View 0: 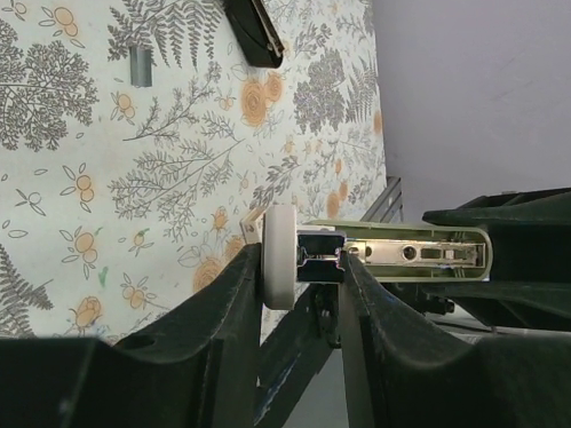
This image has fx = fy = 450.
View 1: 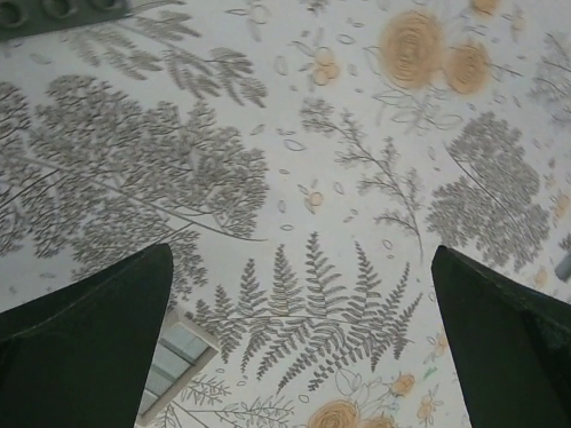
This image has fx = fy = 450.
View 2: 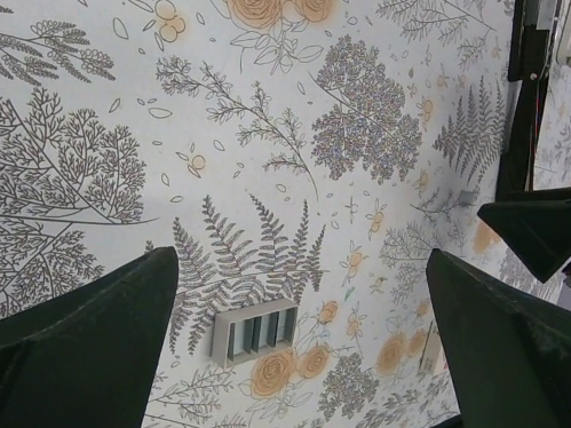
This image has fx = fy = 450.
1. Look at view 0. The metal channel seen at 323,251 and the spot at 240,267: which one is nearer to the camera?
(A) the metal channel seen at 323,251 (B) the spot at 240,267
(B) the spot at 240,267
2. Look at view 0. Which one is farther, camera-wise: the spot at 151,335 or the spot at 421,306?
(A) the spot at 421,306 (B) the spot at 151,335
(A) the spot at 421,306
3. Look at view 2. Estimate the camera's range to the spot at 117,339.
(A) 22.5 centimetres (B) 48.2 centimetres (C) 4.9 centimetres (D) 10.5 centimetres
(D) 10.5 centimetres
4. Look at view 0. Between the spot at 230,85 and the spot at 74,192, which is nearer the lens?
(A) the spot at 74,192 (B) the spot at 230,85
(A) the spot at 74,192
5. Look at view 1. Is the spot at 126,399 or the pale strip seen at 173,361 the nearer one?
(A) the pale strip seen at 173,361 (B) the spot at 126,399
(B) the spot at 126,399
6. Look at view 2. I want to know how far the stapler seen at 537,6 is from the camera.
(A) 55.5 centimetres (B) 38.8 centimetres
(B) 38.8 centimetres
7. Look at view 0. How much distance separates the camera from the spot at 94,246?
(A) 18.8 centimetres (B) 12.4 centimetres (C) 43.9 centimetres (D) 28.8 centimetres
(D) 28.8 centimetres
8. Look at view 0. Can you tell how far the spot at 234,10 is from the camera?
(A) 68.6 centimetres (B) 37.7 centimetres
(B) 37.7 centimetres
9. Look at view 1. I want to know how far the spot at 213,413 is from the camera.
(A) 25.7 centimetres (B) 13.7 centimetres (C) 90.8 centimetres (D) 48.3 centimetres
(A) 25.7 centimetres
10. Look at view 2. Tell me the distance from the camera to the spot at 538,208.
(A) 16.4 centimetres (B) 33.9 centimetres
(B) 33.9 centimetres
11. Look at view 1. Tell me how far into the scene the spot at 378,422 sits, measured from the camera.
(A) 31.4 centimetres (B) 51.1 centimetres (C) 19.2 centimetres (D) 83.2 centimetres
(A) 31.4 centimetres
